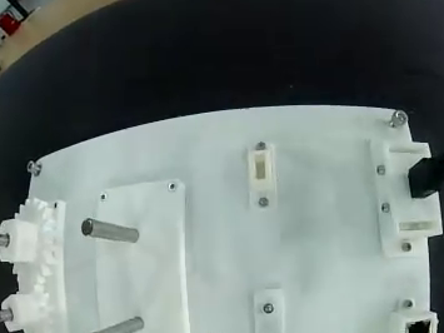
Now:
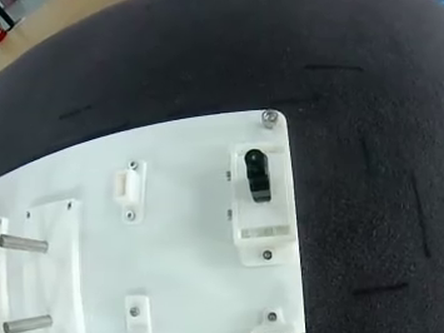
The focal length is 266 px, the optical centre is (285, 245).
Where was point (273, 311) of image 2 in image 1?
[408, 298]
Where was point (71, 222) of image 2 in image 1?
[177, 206]
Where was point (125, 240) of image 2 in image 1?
[253, 229]
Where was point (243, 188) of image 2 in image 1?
[400, 183]
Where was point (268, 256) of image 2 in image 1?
[407, 248]
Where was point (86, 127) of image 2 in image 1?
[175, 102]
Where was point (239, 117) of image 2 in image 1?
[365, 111]
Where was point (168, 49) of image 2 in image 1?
[263, 31]
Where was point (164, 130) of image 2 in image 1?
[288, 115]
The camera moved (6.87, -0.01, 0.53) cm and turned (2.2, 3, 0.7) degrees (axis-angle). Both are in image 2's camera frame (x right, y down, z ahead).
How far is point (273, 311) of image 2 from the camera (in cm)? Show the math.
Same point in image 1: (408, 298)
Lens distortion: too large to triangulate
Estimated depth ≈ 13.5 cm
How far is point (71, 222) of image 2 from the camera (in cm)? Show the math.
Same point in image 1: (177, 206)
Lens distortion: too large to triangulate
Estimated depth ≈ 12.8 cm
